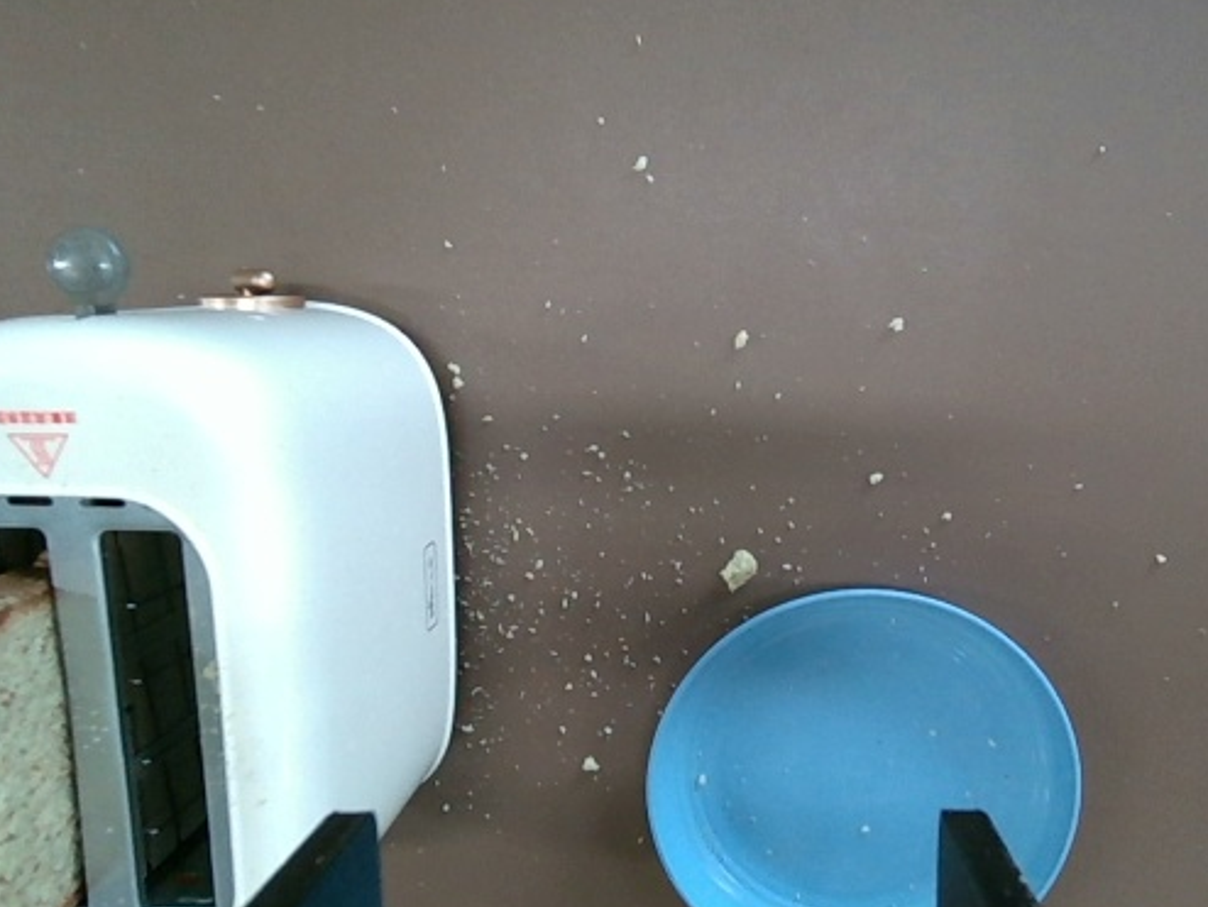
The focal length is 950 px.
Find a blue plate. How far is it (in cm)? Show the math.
Location: (857, 712)
Opposite edges: (692, 906), (1028, 661)
Size in the image = sqrt((1028 - 692)^2 + (906 - 661)^2) = 416 px
True size ≈ 19.5 cm
Depth = focal length * true size / size in the image = 950 * 19.5 / 416 = 44.5 cm
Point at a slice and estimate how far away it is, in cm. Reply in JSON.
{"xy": [6, 815], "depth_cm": 27.0}
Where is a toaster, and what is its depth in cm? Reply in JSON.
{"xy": [216, 468], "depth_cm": 27.0}
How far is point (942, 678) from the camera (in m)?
0.435
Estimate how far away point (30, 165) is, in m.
0.411
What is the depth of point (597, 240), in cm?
41.2
